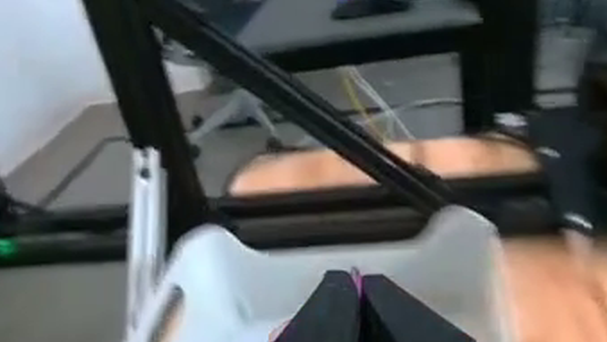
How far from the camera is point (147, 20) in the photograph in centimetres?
41.4

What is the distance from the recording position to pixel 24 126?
119.05 inches

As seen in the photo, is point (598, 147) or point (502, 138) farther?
point (502, 138)

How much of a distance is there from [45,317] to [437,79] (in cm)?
195.9

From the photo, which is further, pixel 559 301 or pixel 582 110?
pixel 582 110

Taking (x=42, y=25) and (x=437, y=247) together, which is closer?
(x=437, y=247)

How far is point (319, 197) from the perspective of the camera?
1.693ft

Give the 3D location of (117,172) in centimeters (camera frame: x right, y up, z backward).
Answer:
(-89.3, -1.0, -279.1)

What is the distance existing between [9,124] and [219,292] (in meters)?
2.920

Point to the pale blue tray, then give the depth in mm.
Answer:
(260,296), 402 mm

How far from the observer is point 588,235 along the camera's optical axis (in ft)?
1.384

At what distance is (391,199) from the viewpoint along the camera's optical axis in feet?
1.598

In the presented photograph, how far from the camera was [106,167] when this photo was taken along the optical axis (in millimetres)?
2888

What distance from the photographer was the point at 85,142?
3257 millimetres

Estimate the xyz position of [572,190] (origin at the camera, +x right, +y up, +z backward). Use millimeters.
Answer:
(206, -15, -441)

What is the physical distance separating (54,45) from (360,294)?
136.83 inches

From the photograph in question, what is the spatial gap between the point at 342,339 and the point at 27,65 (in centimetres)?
332.5

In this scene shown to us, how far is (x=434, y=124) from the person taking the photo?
2.383 m
